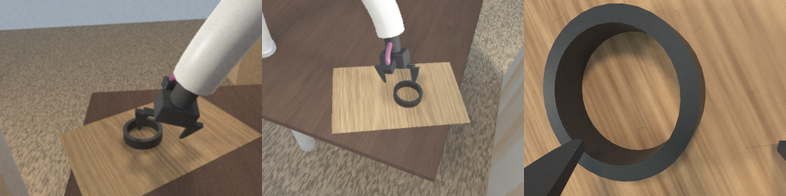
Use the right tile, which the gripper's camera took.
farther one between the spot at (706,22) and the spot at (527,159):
the spot at (527,159)
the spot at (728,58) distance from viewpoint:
10.6 cm
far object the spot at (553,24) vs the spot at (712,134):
the spot at (553,24)
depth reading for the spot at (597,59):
13.4 cm
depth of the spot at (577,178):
15.2 cm
